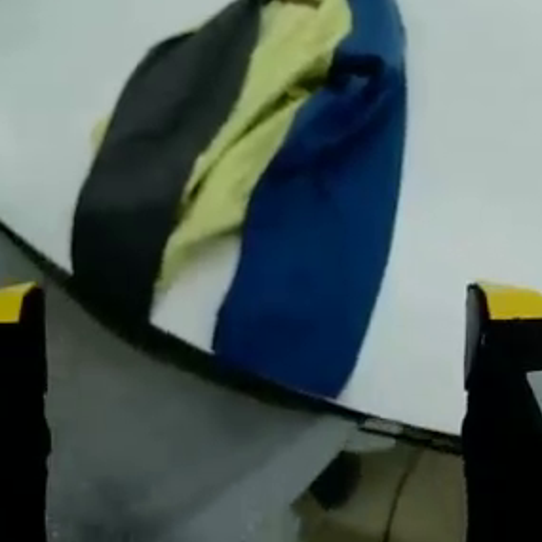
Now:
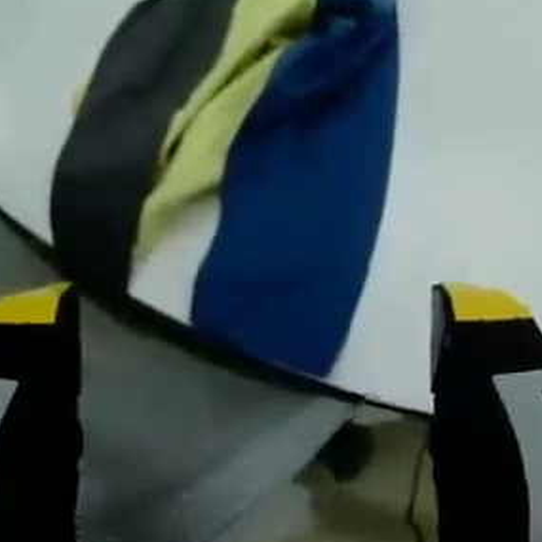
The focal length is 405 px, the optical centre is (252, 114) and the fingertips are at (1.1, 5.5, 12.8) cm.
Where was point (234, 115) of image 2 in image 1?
[255, 163]
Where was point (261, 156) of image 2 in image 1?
[280, 203]
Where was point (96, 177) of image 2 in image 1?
[118, 214]
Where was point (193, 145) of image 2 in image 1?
[214, 189]
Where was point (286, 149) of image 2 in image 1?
[303, 197]
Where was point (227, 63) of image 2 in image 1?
[247, 112]
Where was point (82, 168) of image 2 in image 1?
[105, 204]
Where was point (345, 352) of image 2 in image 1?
[354, 376]
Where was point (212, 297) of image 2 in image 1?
[233, 329]
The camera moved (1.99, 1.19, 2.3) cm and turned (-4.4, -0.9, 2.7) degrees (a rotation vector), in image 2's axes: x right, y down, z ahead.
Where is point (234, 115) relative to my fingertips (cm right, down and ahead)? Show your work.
Match in image 1: (255, 163)
Lens distortion: small
Without the rotation = (255, 163) rotated by (4.4, 0.9, -2.7) degrees = (263, 131)
Parallax in x = 263 - 234 = 29 px
Pixels from centre = 263 - 252 = 11 px
Depth = (focal length · move right - pixels from centre · move ahead) / parallax = (405 · 1.99 - 11 · 2.3) / 29 = (805.95 - 25.3) / 29 = 780.65 / 29 = 26.9 cm
Right of the camera = (x - centre x) · depth / focal length = (234 - 252) · 26.9 / 405 = -1.2 cm
Down from the camera = (y - centre y) · depth / focal length = (115 - 114) · 26.9 / 405 = 0.1 cm
Offset = (right, down, depth) - fingertips = (-1.2, 0.1, 26.9) - (1.1, 5.5, 12.8) = (-2.3, -5.4, 14.1) cm
Is that point where the fingertips would close? no
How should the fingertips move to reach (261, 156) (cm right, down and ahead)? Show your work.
Match in image 1: (280, 203)
Lens distortion: small
Without the rotation = (280, 203) rotated by (4.4, 0.9, -2.7) degrees = (289, 169)
Parallax in x = 289 - 261 = 28 px
Pixels from centre = 289 - 252 = 37 px
Depth = (focal length · move right - pixels from centre · move ahead) / parallax = (405 · 1.99 - 37 · 2.3) / 28 = (805.95 - 85.1) / 28 = 720.85 / 28 = 25.7 cm
Right of the camera = (x - centre x) · depth / focal length = (261 - 252) · 25.7 / 405 = 0.6 cm
Down from the camera = (y - centre y) · depth / focal length = (156 - 114) · 25.7 / 405 = 2.7 cm
Offset = (right, down, depth) - fingertips = (0.6, 2.7, 25.7) - (1.1, 5.5, 12.8) = (-0.5, -2.8, 12.9) cm
Is that point where the fingertips would close? no
